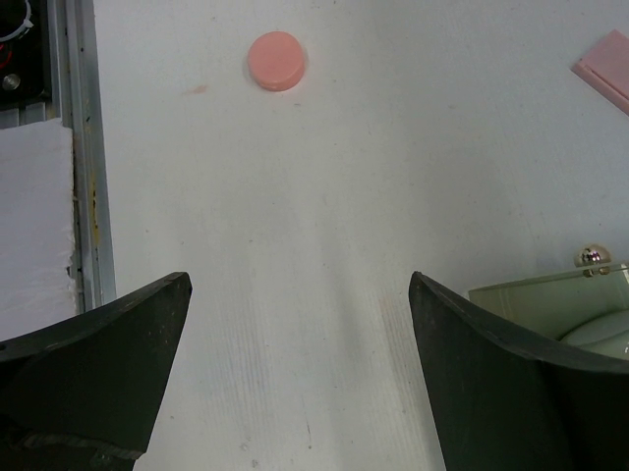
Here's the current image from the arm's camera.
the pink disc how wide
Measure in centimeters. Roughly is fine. 6 centimeters.
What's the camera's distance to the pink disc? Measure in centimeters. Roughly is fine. 38 centimeters.
